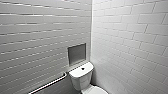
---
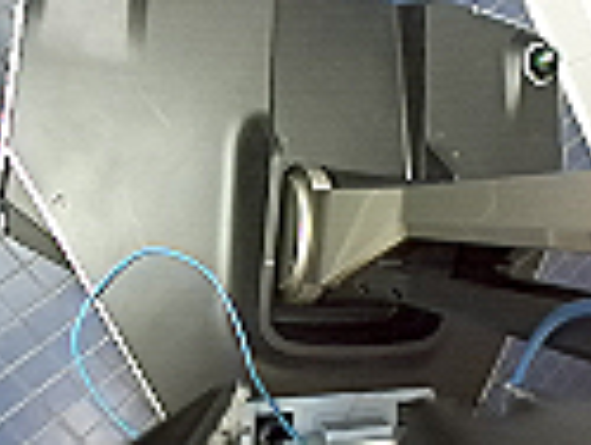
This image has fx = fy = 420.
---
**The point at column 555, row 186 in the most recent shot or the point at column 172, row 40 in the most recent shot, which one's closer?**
point at column 555, row 186 in the most recent shot

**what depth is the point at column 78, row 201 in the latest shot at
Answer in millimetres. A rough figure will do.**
354

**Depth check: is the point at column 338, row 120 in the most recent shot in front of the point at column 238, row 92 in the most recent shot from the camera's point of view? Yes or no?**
No

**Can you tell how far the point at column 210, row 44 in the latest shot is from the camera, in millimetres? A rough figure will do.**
416

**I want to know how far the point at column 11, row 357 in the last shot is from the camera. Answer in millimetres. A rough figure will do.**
612

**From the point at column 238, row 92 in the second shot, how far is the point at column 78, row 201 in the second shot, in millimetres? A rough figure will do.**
180

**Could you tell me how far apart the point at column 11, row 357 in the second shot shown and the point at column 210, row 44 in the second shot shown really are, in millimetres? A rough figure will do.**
540

